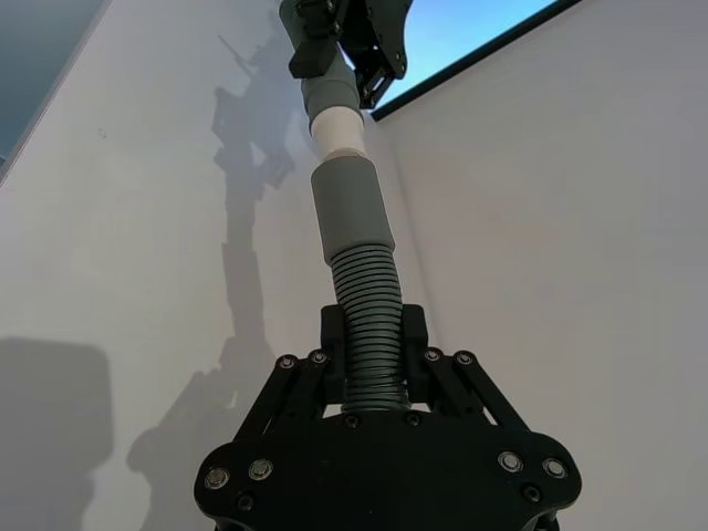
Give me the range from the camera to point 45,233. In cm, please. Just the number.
18.8

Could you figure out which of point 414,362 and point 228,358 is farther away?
point 228,358

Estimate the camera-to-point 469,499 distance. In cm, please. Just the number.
10.0

